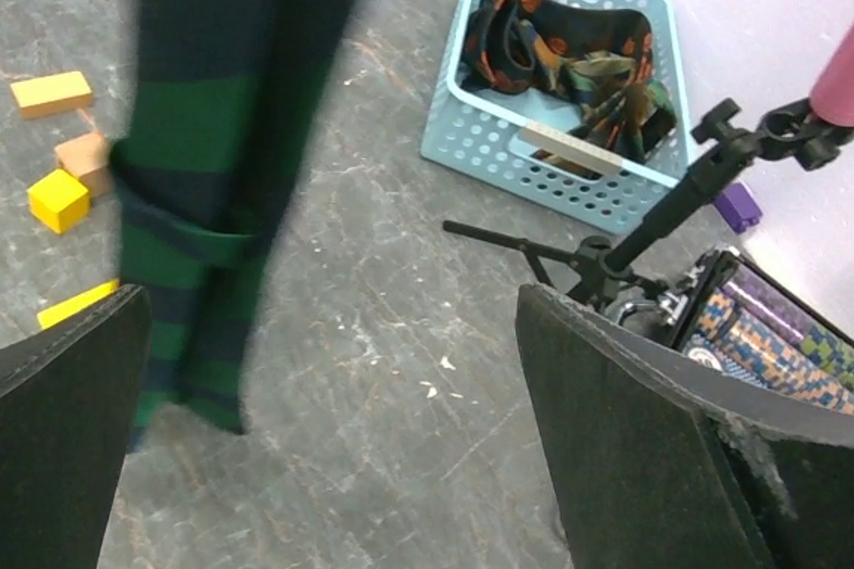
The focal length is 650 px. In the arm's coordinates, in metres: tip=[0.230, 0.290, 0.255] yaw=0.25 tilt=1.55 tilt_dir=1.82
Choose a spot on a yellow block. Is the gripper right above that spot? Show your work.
Yellow block: pixel (60, 198)
Going straight down, the gripper lands at: (202, 531)
Gap right in the picture ≈ -0.114 m
Gap up in the picture ≈ 0.179 m
Picture right, in the arm's axes = (cos(yaw), sin(yaw)) = (cos(0.25), sin(0.25)) = (0.969, 0.247)
Picture up, in the arm's axes = (-sin(yaw), cos(yaw)) = (-0.247, 0.969)
Move = gap right × picture right + gap up × picture up = -0.114 × (0.969, 0.247) + 0.179 × (-0.247, 0.969) = (-0.155, 0.145) m
New position = tip + move = (0.230, 0.290) + (-0.155, 0.145) = (0.075, 0.435) m
Length of the move = √((-0.155)² + 0.145²) = 0.212 m
Lined up (within 0.02 m)? 0.212 ≥ 0.02, so no
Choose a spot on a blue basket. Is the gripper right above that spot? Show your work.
Blue basket: pixel (489, 128)
Going straight down, the gripper lands at: (202, 531)
Gap right in the picture ≈ 0.173 m
Gap up in the picture ≈ 0.282 m
Picture right, in the arm's axes = (cos(yaw), sin(yaw)) = (cos(0.25), sin(0.25)) = (0.969, 0.247)
Picture up, in the arm's axes = (-sin(yaw), cos(yaw)) = (-0.247, 0.969)
Move = gap right × picture right + gap up × picture up = 0.173 × (0.969, 0.247) + 0.282 × (-0.247, 0.969) = (0.098, 0.316) m
New position = tip + move = (0.230, 0.290) + (0.098, 0.316) = (0.328, 0.606) m
Length of the move = √(0.098² + 0.316²) = 0.331 m
Lined up (within 0.02 m)? 0.331 ≥ 0.02, so no
